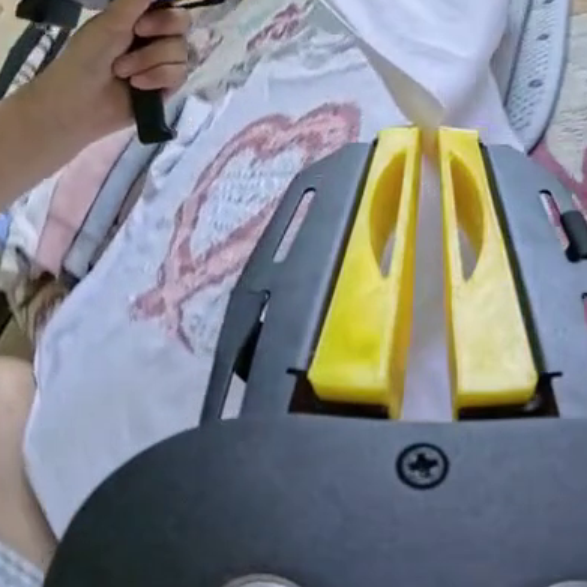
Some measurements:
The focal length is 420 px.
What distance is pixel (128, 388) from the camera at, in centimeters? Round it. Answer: 68cm
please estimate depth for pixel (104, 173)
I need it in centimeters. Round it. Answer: 104cm
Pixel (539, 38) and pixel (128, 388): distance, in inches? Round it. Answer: 32in
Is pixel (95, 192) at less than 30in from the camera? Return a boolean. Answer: false
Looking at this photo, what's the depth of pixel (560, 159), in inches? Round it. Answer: 14in
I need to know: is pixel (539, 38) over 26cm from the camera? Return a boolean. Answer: true
